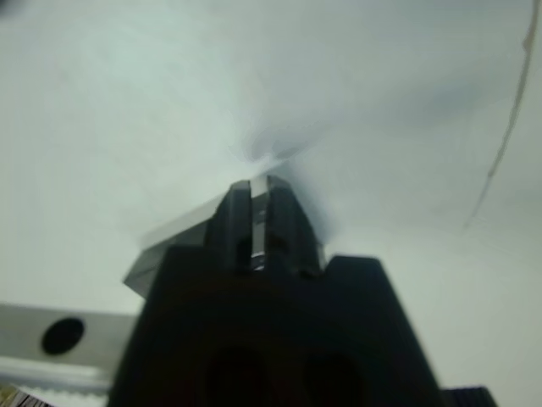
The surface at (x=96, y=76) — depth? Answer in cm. 10.8 cm
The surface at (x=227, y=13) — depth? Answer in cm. 9.1 cm
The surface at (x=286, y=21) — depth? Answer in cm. 9.1 cm
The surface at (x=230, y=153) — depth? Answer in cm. 12.3 cm
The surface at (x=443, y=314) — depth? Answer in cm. 18.2 cm
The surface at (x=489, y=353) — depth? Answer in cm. 20.7 cm
